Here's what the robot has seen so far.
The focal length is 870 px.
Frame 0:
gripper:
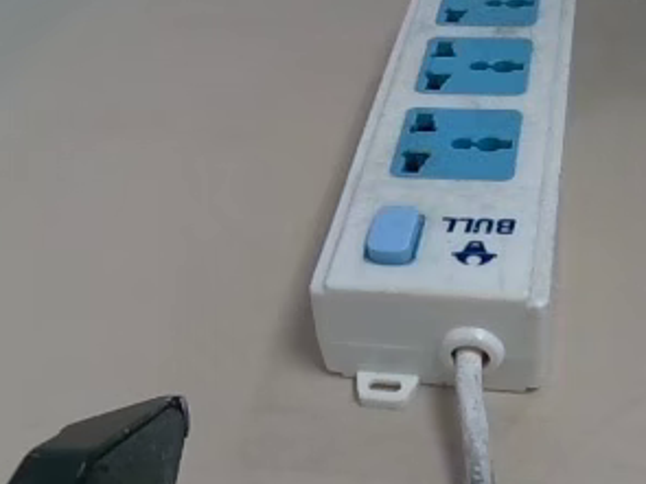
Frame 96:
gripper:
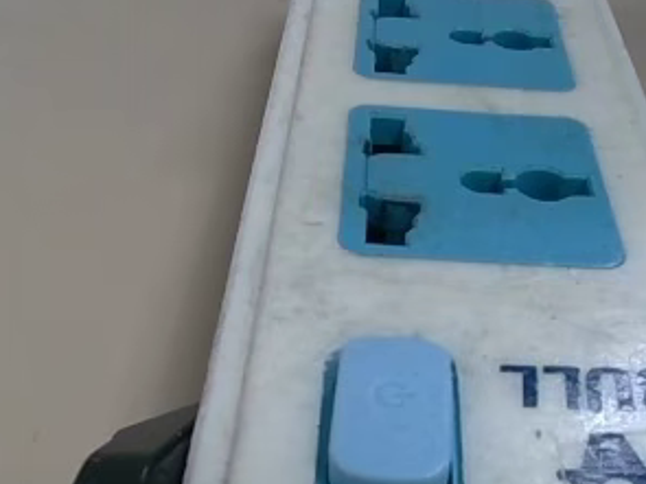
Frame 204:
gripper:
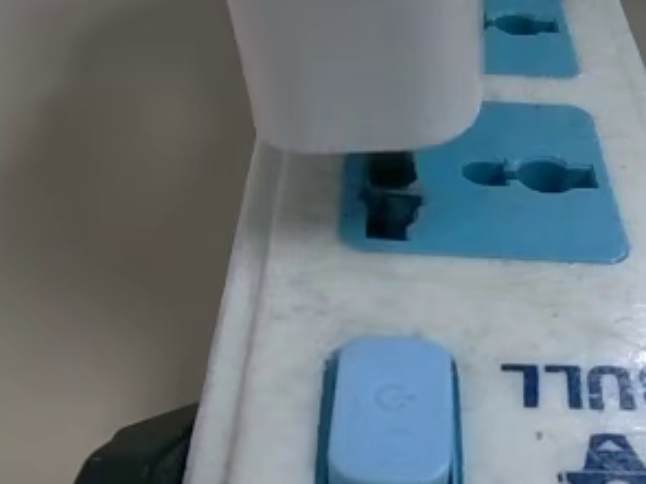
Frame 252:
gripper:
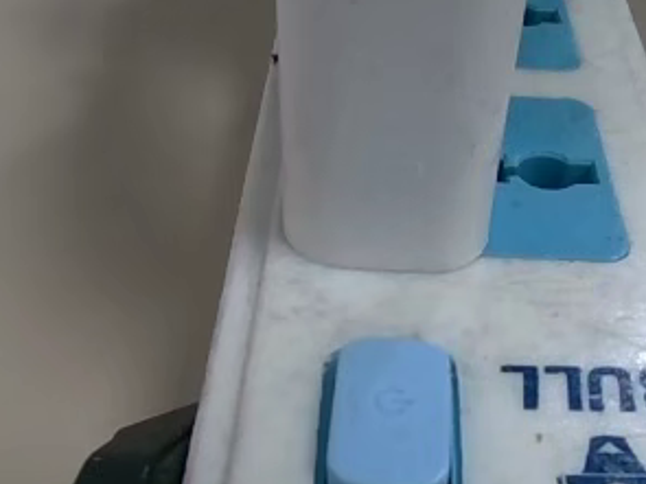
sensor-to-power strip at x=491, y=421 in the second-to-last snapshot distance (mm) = 78
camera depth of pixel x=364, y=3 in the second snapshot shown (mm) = 147
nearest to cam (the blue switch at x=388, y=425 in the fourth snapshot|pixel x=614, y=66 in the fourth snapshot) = blue switch at x=388, y=425 in the fourth snapshot
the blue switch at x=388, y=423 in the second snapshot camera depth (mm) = 74
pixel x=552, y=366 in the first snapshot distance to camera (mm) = 209
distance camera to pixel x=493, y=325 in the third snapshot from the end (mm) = 87
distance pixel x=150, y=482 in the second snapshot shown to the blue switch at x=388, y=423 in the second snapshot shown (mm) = 22
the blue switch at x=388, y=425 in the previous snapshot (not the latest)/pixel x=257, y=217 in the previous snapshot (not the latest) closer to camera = blue switch at x=388, y=425 in the previous snapshot (not the latest)
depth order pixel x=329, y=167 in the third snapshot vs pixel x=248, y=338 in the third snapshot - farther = pixel x=329, y=167 in the third snapshot
